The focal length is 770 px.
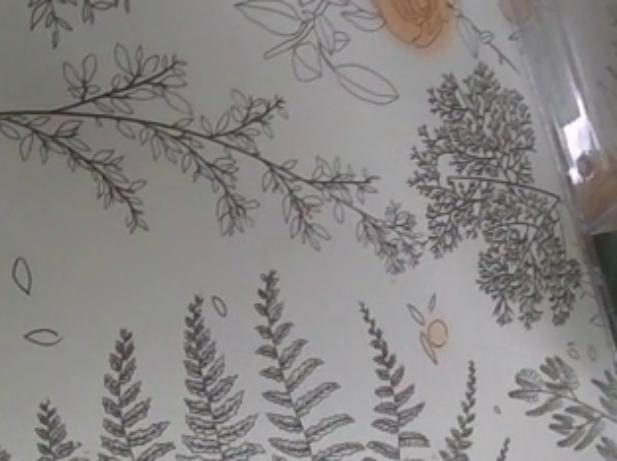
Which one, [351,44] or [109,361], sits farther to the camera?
[351,44]

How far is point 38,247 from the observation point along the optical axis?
0.480 feet

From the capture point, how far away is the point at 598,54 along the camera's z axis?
0.261 m

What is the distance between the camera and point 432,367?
206 mm

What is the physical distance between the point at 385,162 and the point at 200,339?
6.9 cm

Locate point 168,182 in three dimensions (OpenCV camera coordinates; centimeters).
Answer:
(-3.0, -1.0, 16.4)

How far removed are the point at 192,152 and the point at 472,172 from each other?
88 mm

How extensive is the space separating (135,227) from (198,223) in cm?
1.5

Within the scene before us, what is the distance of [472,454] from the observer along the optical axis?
0.697 feet

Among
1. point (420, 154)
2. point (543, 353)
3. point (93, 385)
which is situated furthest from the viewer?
point (543, 353)

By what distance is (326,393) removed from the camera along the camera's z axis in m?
0.184

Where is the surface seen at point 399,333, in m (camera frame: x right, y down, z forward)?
(0.024, 0.027, 0.199)

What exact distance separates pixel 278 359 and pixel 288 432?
0.017m

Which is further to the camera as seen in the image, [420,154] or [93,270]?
[420,154]

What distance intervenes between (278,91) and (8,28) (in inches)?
2.40

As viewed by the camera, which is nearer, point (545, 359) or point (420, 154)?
point (420, 154)

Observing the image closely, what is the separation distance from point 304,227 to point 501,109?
8.1 cm

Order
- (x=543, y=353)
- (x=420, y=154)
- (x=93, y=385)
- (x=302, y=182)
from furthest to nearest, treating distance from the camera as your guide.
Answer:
(x=543, y=353), (x=420, y=154), (x=302, y=182), (x=93, y=385)

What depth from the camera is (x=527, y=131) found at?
0.775 feet

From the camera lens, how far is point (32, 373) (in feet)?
0.470

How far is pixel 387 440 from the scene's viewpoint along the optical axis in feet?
0.637

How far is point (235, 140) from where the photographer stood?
0.175m

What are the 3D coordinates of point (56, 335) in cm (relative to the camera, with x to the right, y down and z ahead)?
(-4.9, 2.0, 14.7)
